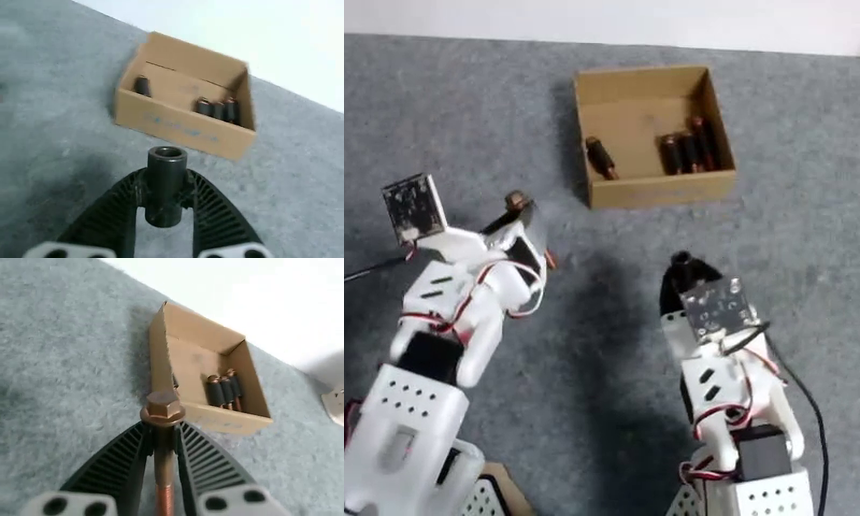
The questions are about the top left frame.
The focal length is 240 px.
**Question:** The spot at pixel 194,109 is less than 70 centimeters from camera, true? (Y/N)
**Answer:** Y.

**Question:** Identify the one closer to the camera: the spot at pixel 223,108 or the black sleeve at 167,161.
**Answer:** It looks like the black sleeve at 167,161 is nearer.

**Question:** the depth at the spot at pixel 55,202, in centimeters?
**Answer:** Estimated at 20.2 centimeters.

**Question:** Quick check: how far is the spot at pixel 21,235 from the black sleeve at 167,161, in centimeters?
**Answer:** About 14.7 centimeters.

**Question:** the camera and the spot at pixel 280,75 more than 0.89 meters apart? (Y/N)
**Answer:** N.

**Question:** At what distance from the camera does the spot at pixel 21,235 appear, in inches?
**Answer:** It's about 7.0 inches away.

